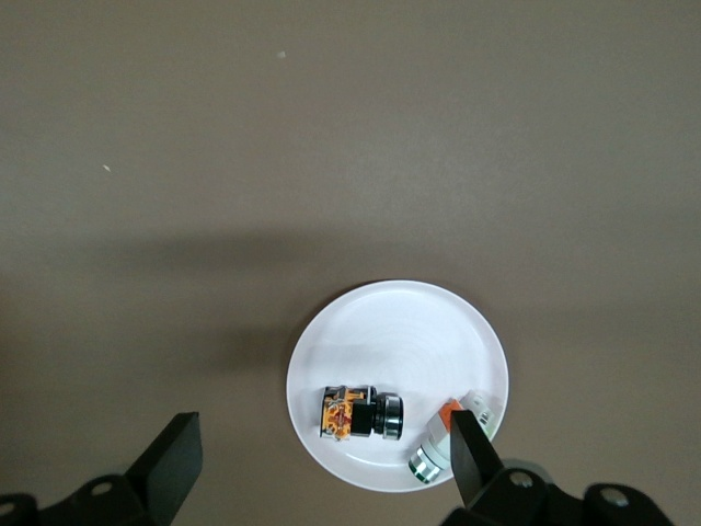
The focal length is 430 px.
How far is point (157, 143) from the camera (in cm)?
34.0
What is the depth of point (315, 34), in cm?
33.3
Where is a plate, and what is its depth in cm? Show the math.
Position in the image: (408, 339)
Endpoints: (319, 463), (470, 306)
Apparent span = sqrt((470 - 319)**2 + (463 - 306)**2) = 218 px
Physical span ~ 18.4 cm
Depth = focal length * physical span / apparent span = 430 * 18.4 / 218 = 36.3 cm
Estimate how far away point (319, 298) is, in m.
0.358
